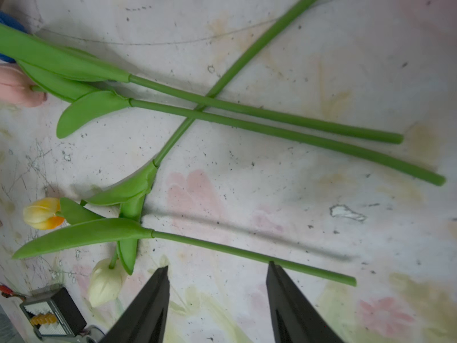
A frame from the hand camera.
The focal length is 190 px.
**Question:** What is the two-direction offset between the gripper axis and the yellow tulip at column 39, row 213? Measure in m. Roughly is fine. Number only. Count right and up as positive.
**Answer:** -0.19, -0.04

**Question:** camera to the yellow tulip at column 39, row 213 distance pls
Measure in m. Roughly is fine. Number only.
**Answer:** 0.20

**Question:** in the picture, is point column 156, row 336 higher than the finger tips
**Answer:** no

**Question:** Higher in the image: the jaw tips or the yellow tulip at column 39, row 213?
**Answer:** the yellow tulip at column 39, row 213

